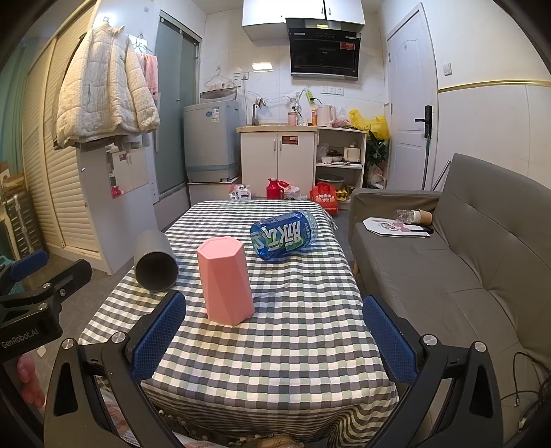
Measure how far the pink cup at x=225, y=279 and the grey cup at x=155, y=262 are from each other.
Close to 198 millimeters.
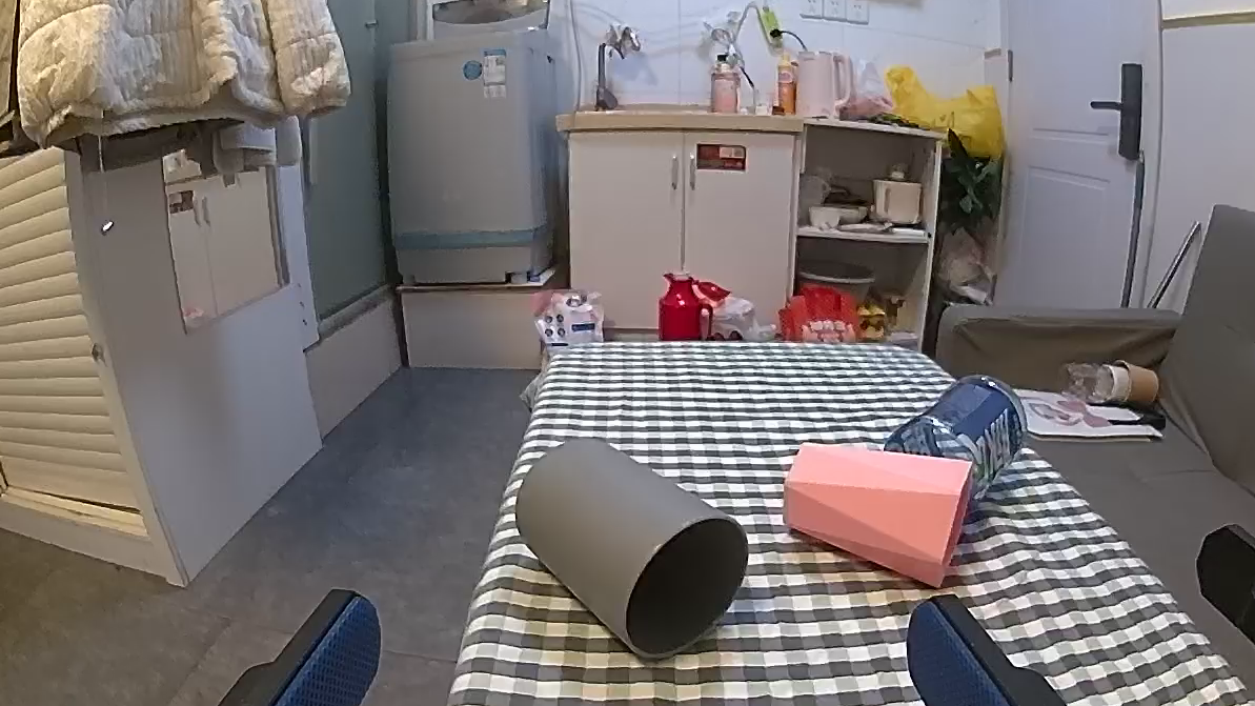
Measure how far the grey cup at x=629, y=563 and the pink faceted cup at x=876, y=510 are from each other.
Close to 142 millimeters.
